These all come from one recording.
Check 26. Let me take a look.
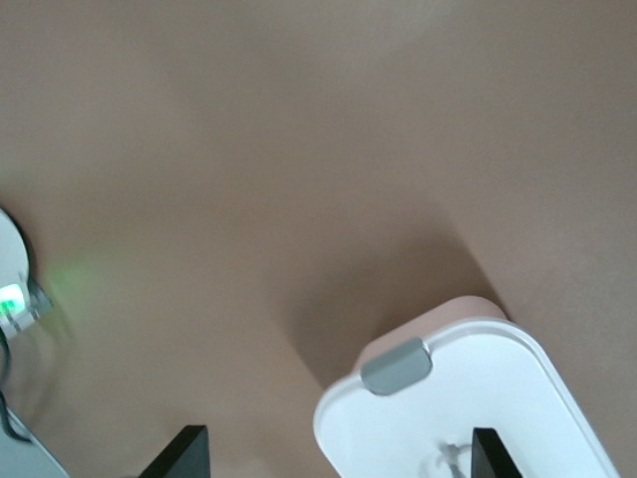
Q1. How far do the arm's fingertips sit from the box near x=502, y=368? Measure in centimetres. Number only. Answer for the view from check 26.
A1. 25.4

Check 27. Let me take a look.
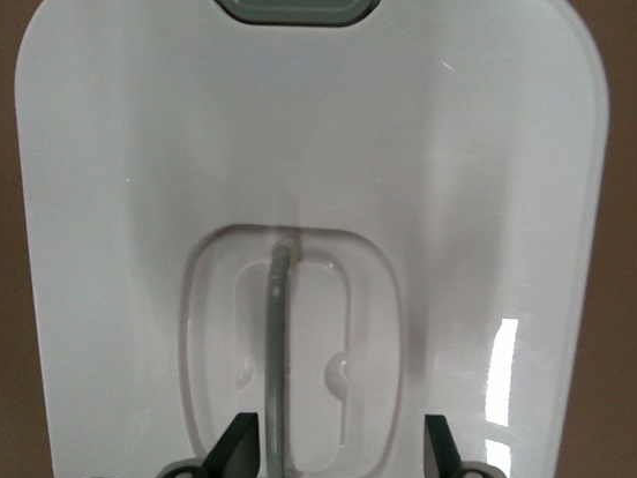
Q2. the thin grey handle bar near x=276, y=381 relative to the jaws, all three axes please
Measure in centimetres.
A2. left 2.9 / up 1.7 / forward 2.9

